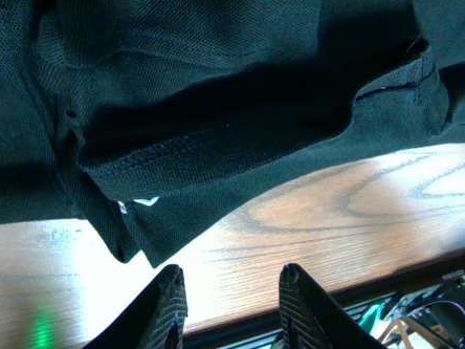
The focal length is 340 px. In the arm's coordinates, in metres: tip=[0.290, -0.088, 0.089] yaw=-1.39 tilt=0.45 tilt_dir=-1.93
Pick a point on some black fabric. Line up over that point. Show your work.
Black fabric: pixel (103, 88)
Going straight down, the gripper lands at: (174, 155)
Offset right in the image ≈ -0.021 m
Offset up in the image ≈ 0.023 m
Image right, in the arm's axes = (cos(yaw), sin(yaw)) = (cos(-1.39), sin(-1.39)) = (0.180, -0.984)
Image up, in the arm's axes = (-sin(yaw), cos(yaw)) = (0.984, 0.180)
Move = offset right × image right + offset up × image up = -0.021 × (0.180, -0.984) + 0.023 × (0.984, 0.180) = (0.019, 0.025) m
Goal = tip + move = (0.290, -0.088) + (0.019, 0.025) = (0.309, -0.063) m
Length of the move = √(0.019² + 0.025²) = 0.031 m
Already lined up (within 0.02 m)? 0.031 ≥ 0.02, so no
